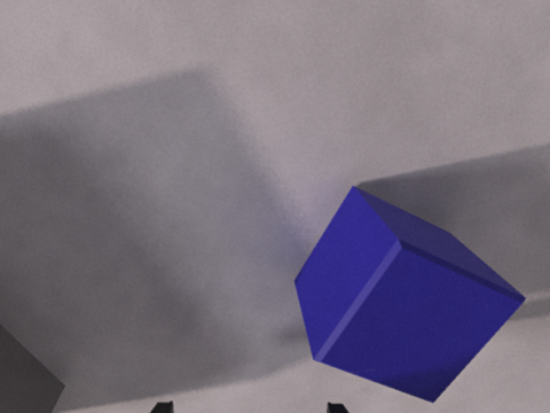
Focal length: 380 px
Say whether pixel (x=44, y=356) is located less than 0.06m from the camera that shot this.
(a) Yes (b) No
b
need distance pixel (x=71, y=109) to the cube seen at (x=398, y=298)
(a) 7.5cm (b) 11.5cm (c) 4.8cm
b
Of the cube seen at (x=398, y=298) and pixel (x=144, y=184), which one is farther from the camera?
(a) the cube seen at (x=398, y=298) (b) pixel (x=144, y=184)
b
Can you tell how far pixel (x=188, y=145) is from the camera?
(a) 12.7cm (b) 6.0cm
a
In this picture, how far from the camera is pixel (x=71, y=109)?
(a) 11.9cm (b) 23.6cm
a
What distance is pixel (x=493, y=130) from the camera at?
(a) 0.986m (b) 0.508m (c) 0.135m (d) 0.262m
c
